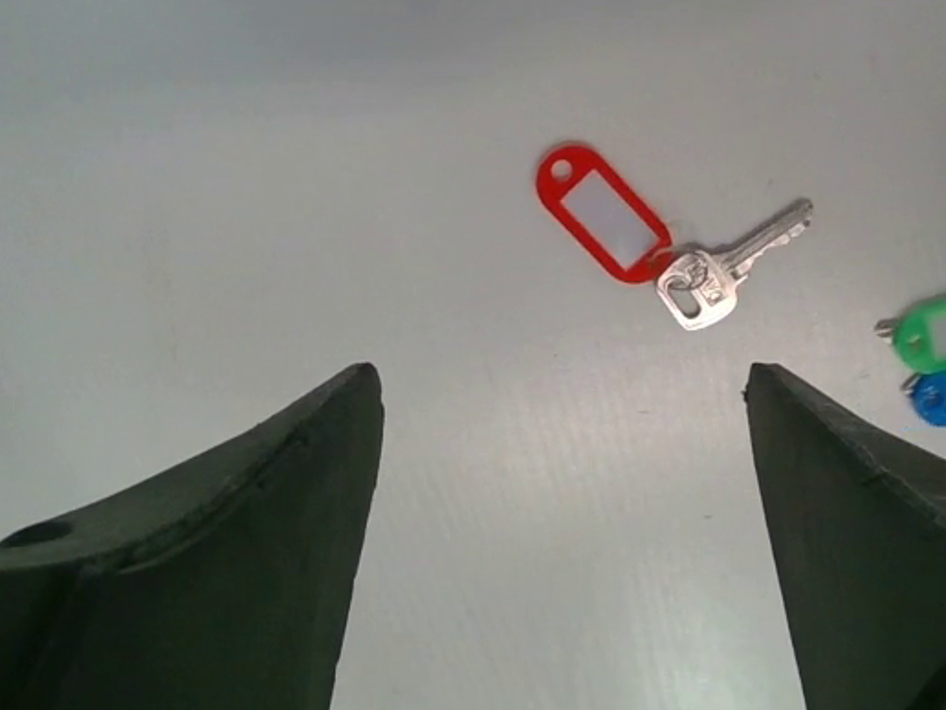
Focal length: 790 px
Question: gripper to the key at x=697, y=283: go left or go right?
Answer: right

